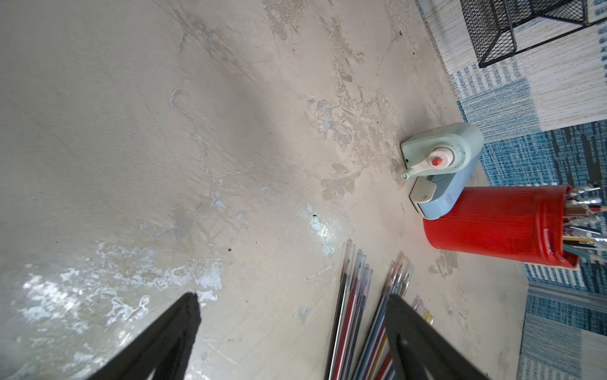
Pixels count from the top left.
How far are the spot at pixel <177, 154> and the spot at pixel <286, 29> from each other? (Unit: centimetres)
18.2 centimetres
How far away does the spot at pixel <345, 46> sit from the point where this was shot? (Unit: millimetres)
295 millimetres
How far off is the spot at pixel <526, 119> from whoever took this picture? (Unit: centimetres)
46.3 centimetres
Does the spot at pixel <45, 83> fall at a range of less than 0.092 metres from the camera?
no
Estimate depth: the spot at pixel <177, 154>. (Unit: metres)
0.176 metres
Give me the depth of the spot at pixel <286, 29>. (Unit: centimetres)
24.4 centimetres
